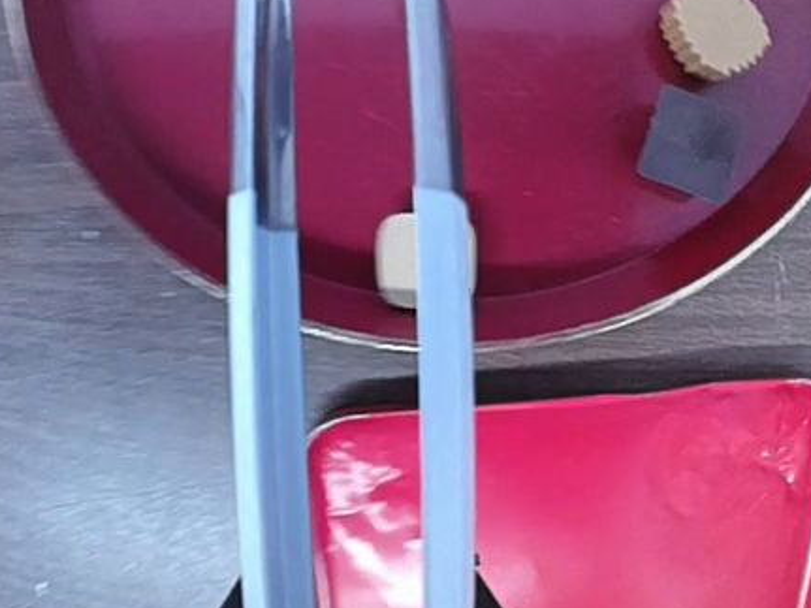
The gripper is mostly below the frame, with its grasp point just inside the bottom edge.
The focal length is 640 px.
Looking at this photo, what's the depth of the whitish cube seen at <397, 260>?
18.2 centimetres

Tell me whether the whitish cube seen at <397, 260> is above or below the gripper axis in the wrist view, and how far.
1.2 centimetres up

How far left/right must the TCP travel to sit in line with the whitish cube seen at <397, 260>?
1.1 centimetres to the right

